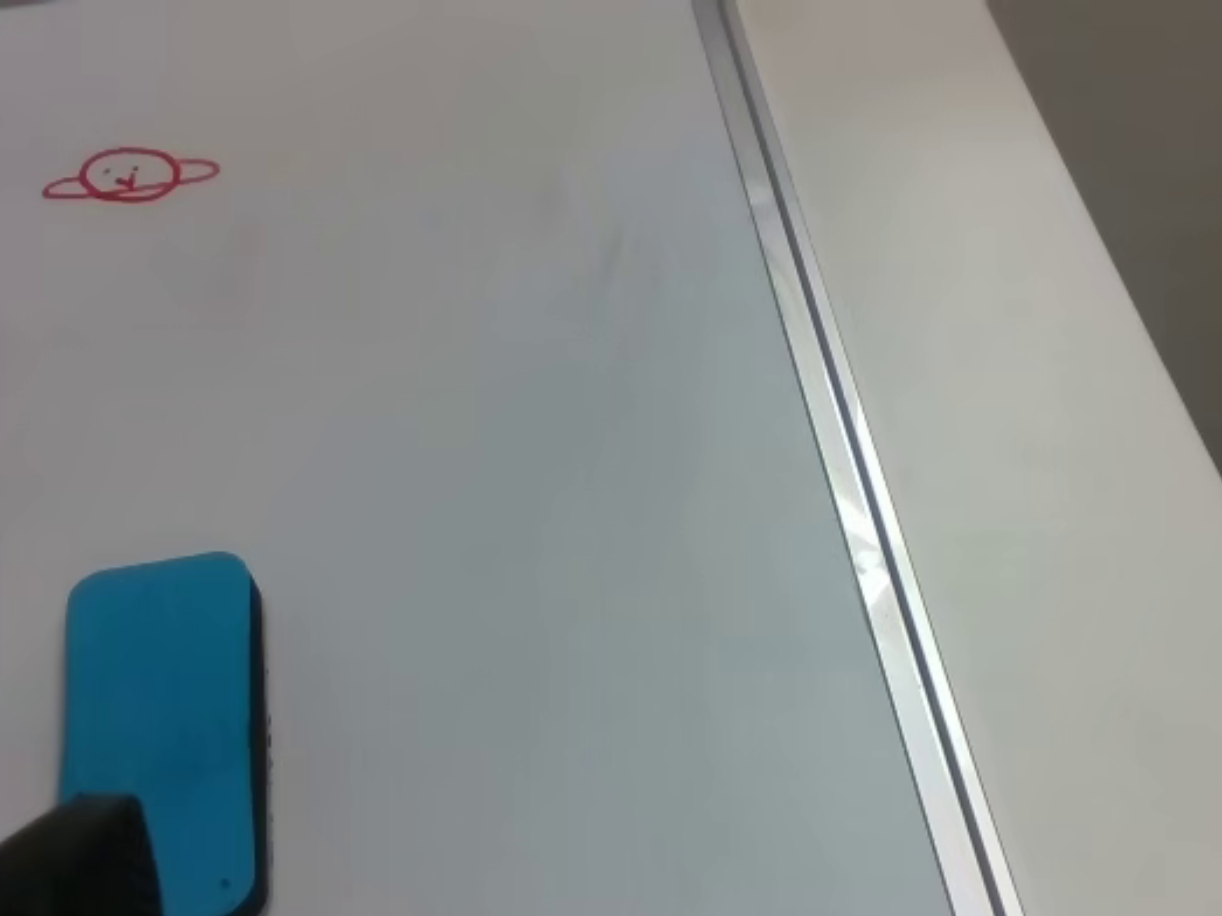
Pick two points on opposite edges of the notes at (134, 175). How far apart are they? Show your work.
Actual size ≈ 5.8 cm
Endpoints: (75, 175), (216, 175)
Size in pixels = 216 - 75 = 141 px
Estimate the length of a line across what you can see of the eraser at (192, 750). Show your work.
Actual size ≈ 5.6 cm
Endpoints: (61, 750), (267, 750)
Size in pixels = 267 - 61 = 206 px
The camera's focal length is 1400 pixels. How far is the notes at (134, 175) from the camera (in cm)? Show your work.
Distance from the camera = focal length · actual size / size in pixels = 1400 · 5.8 / 141 = 57.6 cm
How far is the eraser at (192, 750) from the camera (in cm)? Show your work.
Distance from the camera = focal length · actual size / size in pixels = 1400 · 5.6 / 206 = 38.1 cm
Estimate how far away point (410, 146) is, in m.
0.59
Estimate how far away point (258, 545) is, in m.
0.46
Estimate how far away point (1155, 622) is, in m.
0.43
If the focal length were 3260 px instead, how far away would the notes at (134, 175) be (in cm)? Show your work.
Distance from the camera = focal length · actual size / size in pixels = 3260 · 5.8 / 141 = 134.1 cm
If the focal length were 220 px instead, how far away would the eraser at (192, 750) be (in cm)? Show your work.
Distance from the camera = focal length · actual size / size in pixels = 220 · 5.6 / 206 = 6.0 cm
